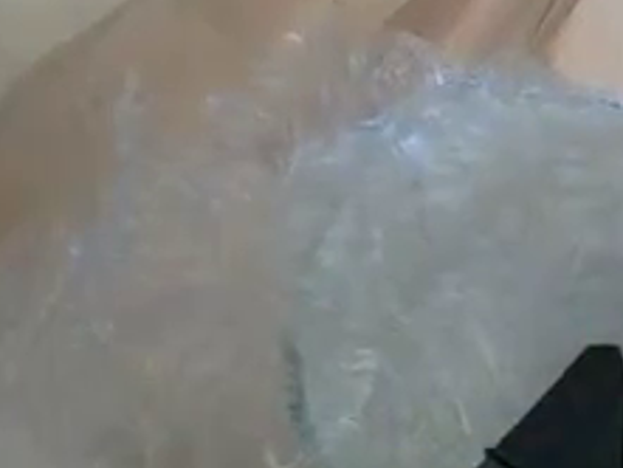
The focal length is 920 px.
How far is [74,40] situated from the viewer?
280 mm

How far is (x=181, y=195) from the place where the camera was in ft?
0.808

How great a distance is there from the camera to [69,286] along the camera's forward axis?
229 mm

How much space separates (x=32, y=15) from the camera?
0.286 metres

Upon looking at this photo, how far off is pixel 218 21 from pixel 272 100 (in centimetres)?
3.7

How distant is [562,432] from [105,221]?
179mm

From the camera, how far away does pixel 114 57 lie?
277 millimetres

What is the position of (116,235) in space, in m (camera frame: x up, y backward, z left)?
(0.000, -0.238, 0.045)

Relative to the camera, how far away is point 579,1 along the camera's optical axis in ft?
1.008

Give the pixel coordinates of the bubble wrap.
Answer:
[548, 263]

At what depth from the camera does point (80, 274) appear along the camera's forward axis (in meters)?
0.231

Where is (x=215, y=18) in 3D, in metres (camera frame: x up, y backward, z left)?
(0.065, -0.290, 0.027)

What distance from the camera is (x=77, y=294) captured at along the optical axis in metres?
0.228
